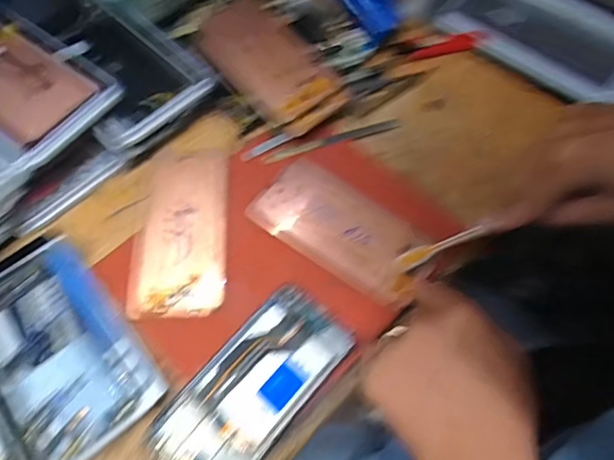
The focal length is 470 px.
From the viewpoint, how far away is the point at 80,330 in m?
0.345

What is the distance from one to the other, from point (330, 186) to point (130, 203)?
177 mm

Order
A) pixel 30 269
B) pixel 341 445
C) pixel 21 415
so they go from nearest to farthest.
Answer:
1. pixel 21 415
2. pixel 30 269
3. pixel 341 445

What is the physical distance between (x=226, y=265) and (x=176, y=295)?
0.047m

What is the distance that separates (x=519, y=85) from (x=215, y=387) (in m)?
0.386

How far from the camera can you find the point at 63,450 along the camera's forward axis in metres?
0.308

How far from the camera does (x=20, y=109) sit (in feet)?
1.150

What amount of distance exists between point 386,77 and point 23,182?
33.7 centimetres

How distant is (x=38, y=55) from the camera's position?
0.376 m

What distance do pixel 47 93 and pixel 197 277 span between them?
195 mm

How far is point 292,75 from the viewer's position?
41.7 centimetres

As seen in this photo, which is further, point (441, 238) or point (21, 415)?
point (441, 238)

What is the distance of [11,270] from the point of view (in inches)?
14.10

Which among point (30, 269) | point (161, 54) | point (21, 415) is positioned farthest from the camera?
point (161, 54)

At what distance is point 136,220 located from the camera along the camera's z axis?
0.387 m

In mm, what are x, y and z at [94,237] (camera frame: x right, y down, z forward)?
(-181, 7, 378)

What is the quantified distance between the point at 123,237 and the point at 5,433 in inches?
6.51

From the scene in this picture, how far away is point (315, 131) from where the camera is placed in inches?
16.86

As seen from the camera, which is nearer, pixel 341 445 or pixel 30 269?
pixel 30 269

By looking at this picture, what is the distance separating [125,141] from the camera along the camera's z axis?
0.384 m

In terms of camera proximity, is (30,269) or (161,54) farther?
(161,54)

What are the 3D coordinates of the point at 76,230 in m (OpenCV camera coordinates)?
(-0.199, 0.000, 0.380)

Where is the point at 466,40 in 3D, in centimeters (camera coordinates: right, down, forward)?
(15.4, -18.6, 47.8)
